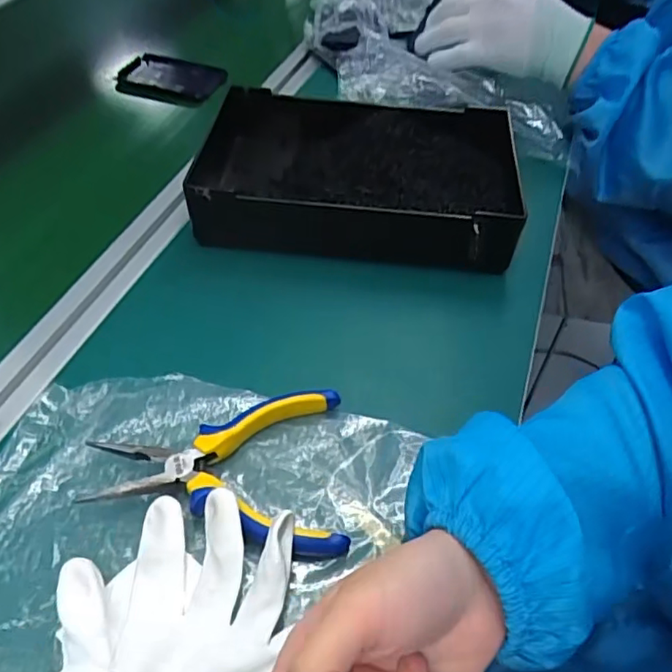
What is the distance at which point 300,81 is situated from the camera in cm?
70.9

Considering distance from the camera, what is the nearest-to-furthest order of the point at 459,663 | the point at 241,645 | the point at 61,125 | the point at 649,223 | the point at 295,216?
the point at 459,663
the point at 241,645
the point at 295,216
the point at 649,223
the point at 61,125

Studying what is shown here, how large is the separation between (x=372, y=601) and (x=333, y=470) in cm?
14.2

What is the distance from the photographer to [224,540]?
0.988ft

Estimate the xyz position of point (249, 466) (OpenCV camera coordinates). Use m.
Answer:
(-0.052, 0.079, 0.351)

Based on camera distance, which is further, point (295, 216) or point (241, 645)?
point (295, 216)

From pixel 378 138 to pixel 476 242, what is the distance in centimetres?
14.2

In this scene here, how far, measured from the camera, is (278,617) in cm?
27.4

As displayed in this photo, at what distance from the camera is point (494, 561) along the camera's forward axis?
0.743 ft

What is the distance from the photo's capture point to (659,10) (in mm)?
675

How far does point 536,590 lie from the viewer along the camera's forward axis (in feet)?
0.721

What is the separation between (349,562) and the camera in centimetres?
31.3

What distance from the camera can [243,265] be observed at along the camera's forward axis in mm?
471

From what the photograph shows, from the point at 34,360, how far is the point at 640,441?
0.391m

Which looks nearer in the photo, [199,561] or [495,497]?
[495,497]

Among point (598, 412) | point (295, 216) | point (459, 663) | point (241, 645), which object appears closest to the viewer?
point (459, 663)

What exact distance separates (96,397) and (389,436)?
18.8 cm

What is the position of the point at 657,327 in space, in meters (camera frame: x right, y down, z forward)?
(0.175, -0.005, 0.318)

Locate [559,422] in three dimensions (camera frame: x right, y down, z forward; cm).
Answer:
(11.4, 4.4, 29.6)

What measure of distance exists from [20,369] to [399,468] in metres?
0.275

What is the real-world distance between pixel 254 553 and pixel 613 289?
2.166ft

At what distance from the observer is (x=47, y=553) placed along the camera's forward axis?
0.310 metres

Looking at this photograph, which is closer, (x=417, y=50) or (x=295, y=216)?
(x=295, y=216)
